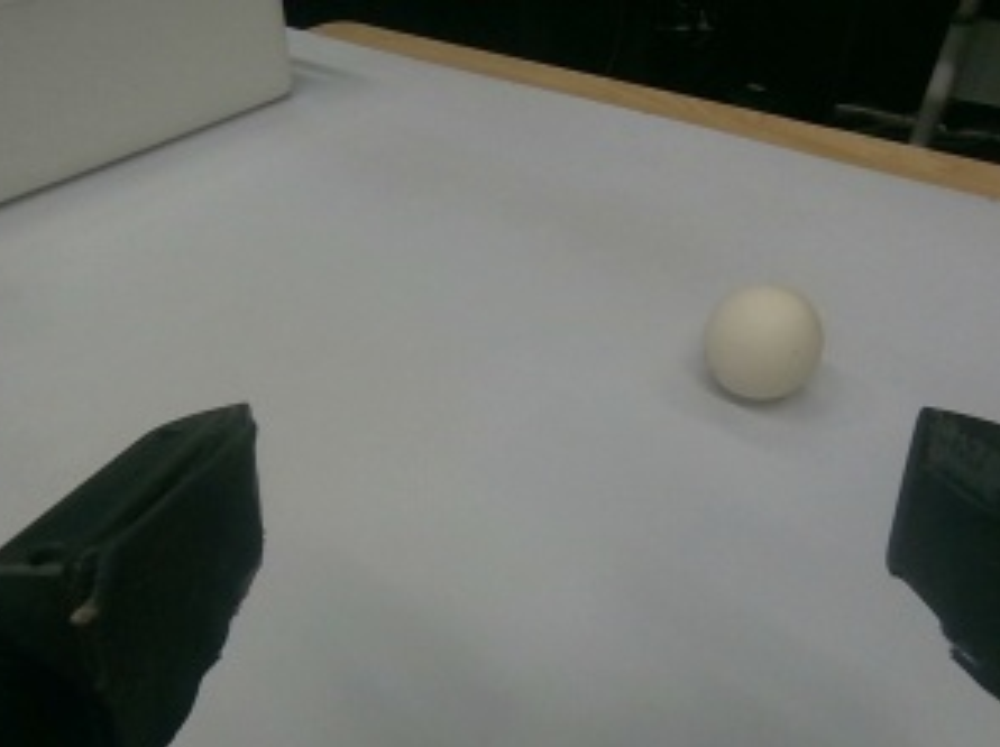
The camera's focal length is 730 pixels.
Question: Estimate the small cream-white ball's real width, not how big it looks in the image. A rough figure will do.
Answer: 4 centimeters

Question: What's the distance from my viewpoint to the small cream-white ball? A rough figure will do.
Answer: 24 centimeters

